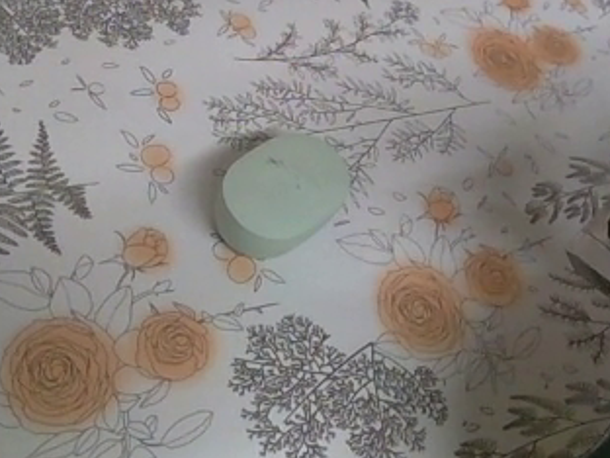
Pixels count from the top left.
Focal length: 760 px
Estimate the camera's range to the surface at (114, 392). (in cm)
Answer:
Approximately 27.0 cm.
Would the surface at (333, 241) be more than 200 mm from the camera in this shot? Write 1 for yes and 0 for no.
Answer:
1
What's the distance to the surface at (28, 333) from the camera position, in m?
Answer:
Close to 0.269 m.
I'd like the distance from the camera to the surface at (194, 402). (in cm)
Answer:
The camera is 27.8 cm from the surface at (194, 402).
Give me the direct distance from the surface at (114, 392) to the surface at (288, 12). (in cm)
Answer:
I'd say 21.6 cm.
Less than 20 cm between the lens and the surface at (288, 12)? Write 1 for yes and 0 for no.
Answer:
0
